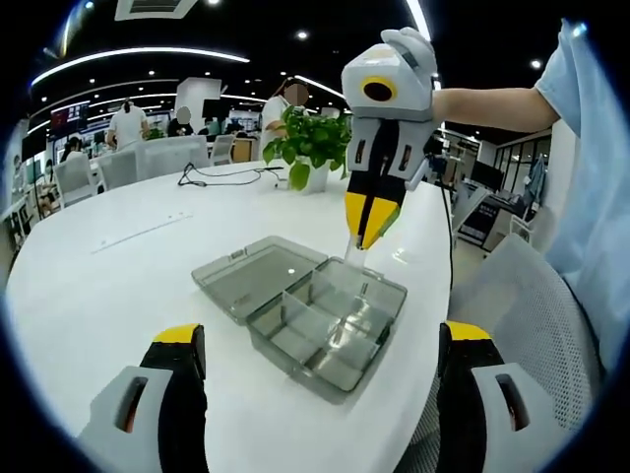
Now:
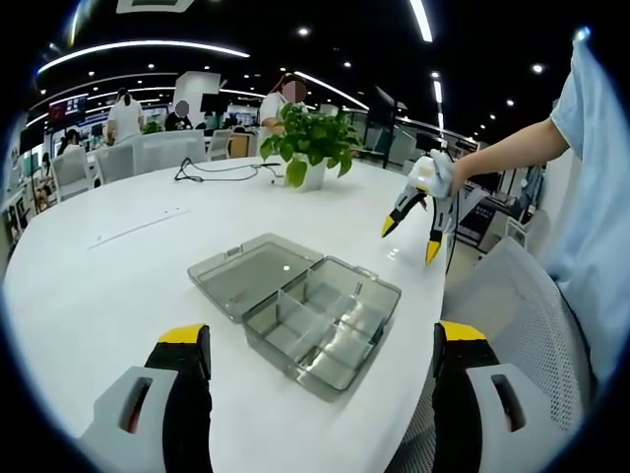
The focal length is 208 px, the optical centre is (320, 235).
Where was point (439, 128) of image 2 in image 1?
[441, 128]
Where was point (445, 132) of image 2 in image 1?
[447, 132]
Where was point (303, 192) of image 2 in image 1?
[307, 195]
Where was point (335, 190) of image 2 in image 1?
[338, 192]
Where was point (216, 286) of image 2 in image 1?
[220, 288]
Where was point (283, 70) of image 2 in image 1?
[283, 74]
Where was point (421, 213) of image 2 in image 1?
[425, 213]
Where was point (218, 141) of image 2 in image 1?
[220, 146]
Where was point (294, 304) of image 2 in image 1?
[299, 305]
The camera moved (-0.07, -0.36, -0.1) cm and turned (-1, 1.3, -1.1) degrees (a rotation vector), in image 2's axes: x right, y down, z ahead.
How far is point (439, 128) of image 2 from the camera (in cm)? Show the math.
Same point in image 1: (441, 128)
Lens distortion: too large to triangulate
Estimated depth ~ 445.6 cm
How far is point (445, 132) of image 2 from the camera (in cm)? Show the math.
Same point in image 1: (447, 132)
Lens distortion: too large to triangulate
Estimated depth ~ 435.9 cm
